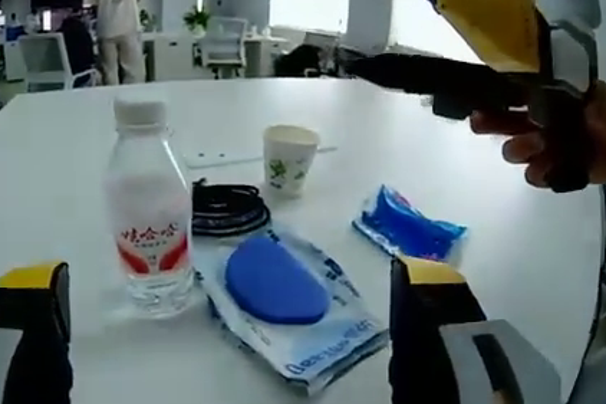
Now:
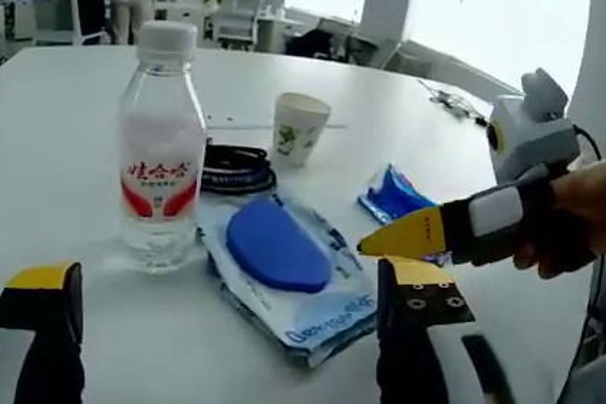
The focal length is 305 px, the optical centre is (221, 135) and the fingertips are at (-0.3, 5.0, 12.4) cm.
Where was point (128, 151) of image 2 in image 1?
[119, 216]
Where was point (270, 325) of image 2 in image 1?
[270, 360]
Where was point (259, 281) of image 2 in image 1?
[258, 318]
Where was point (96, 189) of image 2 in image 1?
[94, 240]
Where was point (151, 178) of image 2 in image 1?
[143, 241]
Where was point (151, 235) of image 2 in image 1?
[150, 287]
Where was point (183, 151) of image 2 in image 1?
[170, 212]
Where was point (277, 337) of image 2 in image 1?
[277, 371]
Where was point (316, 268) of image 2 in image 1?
[314, 299]
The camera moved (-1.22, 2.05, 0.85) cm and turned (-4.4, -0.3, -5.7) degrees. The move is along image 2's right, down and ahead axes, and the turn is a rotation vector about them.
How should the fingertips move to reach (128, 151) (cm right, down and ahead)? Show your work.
Same point in image 1: (119, 216)
Lens distortion: too large to triangulate
Depth by eye ≈ 16.2 cm
Right of the camera ≈ -5.1 cm
Down from the camera ≈ 0.9 cm
From the fingertips = (right, down, depth) - fingertips = (-5.1, 0.9, 16.2) - (-0.3, 5.0, 12.4) = (-4.8, -4.1, 3.8) cm
Between the fingers? no
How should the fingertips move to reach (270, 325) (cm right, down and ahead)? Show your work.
Same point in image 1: (270, 360)
Lens distortion: too large to triangulate
Depth by eye ≈ 17.1 cm
Right of the camera ≈ 3.2 cm
Down from the camera ≈ 12.5 cm
From the fingertips = (right, down, depth) - fingertips = (3.2, 12.5, 17.1) - (-0.3, 5.0, 12.4) = (3.5, 7.5, 4.7) cm
Between the fingers? no
